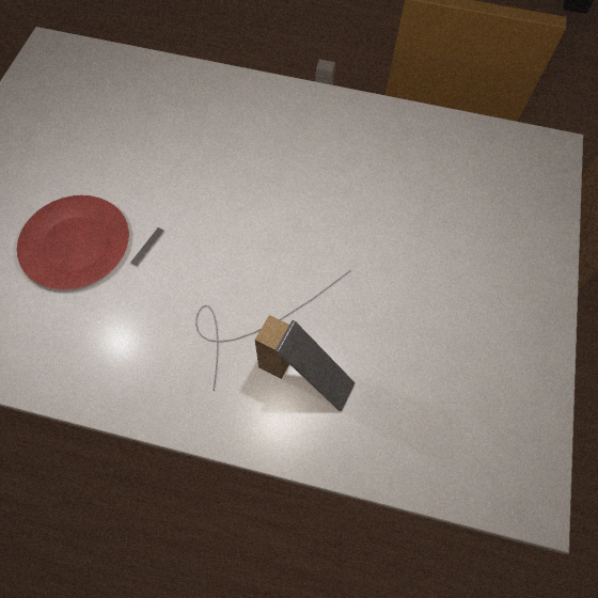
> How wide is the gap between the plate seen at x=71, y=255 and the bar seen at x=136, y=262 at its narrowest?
1.9 centimetres
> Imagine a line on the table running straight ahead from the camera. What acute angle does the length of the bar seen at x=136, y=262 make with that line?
27°
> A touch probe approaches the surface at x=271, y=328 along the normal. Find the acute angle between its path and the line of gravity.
0°
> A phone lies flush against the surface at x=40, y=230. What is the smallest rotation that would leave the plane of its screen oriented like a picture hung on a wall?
76°
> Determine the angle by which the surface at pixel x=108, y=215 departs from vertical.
79°
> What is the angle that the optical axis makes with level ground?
65°
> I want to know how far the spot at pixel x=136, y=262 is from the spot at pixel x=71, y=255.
14.9 centimetres
